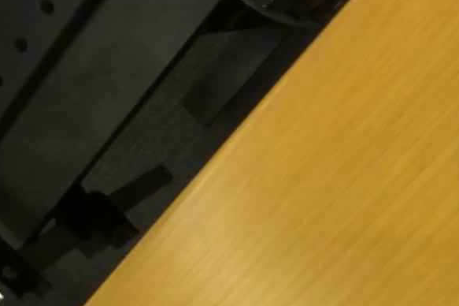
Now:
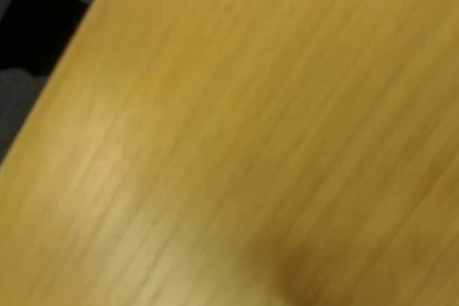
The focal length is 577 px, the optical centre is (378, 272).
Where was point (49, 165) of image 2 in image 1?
[262, 136]
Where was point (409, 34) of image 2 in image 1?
out of view
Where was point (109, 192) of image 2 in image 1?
[293, 157]
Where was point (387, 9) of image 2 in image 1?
out of view
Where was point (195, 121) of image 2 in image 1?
[354, 122]
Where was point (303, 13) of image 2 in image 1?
[430, 67]
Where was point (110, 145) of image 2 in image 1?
[300, 129]
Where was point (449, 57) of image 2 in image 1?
out of view
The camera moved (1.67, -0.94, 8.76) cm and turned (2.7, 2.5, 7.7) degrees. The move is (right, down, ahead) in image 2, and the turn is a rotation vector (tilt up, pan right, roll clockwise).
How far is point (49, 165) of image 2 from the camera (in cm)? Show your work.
Same point in image 1: (262, 136)
Lens distortion: small
Without the rotation = (262, 136) rotated by (-2.7, -2.5, -7.7) degrees = (221, 181)
Shift in x = 221 − 49 = 172 px
Pixels from centre = 221 − 378 = -157 px
Depth = (focal length × move right − pixels from centre × move ahead) ÷ shift = (577 × 1.67 − (-157) × 8.76) ÷ 172 = (963.59 − (-1375.32)) ÷ 172 = 2338.91 ÷ 172 = 13.6 cm
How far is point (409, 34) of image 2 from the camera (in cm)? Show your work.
Same point in image 1: out of view, so can't triangulate
Estimated depth ≈ 12.9 cm
